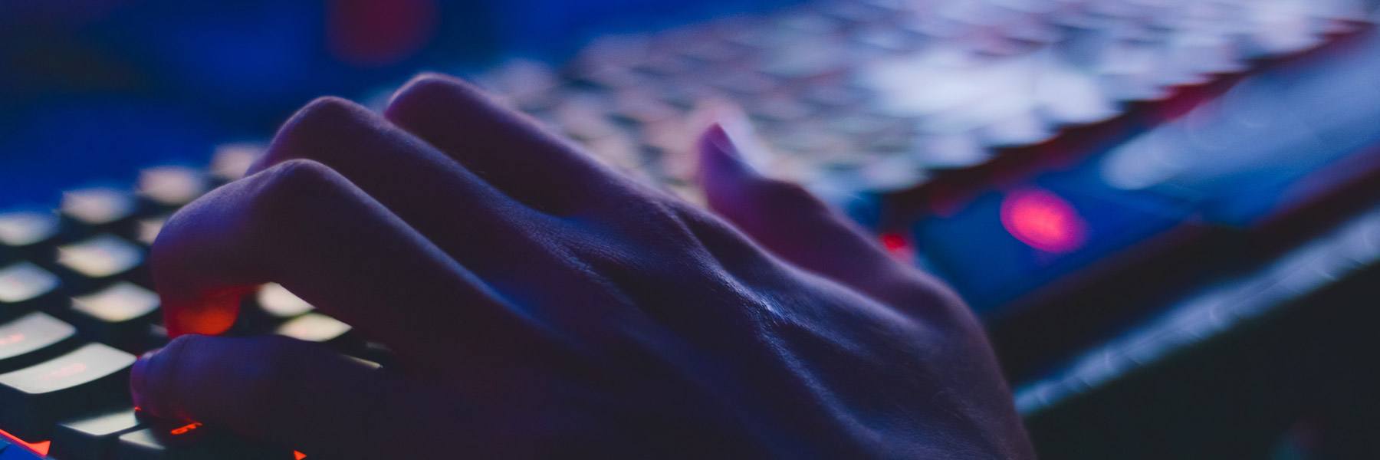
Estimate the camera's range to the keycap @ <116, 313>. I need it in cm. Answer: The depth is 17.6 cm.
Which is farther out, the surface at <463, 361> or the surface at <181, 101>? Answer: I think the surface at <181, 101>.
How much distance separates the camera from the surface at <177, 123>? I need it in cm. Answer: Roughly 23.2 cm.
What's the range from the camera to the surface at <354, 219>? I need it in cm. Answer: Roughly 16.3 cm.
